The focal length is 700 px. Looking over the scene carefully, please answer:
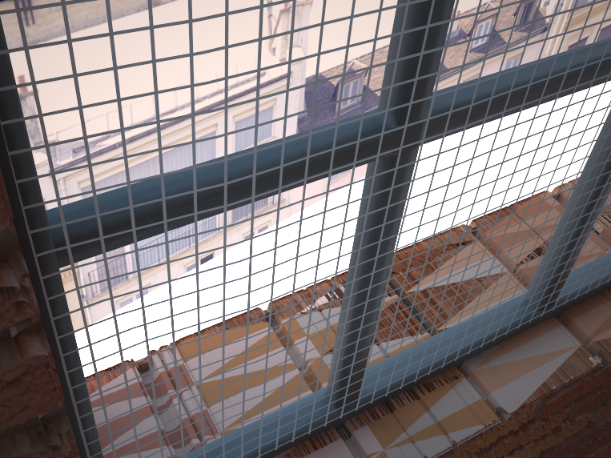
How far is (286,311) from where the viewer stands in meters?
0.92

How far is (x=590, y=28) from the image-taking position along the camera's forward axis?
9.30 m

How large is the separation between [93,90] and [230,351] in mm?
4059

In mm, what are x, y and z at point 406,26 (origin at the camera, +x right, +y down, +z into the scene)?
(68, -135, 466)

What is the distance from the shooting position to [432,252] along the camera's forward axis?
101 cm

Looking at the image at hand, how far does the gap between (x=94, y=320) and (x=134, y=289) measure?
423 mm

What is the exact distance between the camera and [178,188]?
0.45 m

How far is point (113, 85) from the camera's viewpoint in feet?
15.2

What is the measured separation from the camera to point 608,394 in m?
1.04

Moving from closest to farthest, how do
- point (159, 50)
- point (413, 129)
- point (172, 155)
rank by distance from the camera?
point (413, 129) → point (159, 50) → point (172, 155)

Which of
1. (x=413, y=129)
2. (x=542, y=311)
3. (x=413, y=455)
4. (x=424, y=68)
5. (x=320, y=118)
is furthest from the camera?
(x=320, y=118)

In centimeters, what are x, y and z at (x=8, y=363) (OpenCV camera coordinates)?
(-14, 7, 34)

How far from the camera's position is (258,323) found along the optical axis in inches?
35.6

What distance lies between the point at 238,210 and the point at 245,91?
1.33m

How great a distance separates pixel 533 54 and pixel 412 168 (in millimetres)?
8781

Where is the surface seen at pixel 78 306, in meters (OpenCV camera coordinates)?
(-1.87, 0.64, 5.82)

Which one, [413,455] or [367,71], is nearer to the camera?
[413,455]

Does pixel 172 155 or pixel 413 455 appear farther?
pixel 172 155

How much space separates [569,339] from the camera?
933mm

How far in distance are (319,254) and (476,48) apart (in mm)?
7579

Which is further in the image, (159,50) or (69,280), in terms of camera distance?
(69,280)

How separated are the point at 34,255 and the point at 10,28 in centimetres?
401

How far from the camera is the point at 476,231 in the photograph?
1061 millimetres
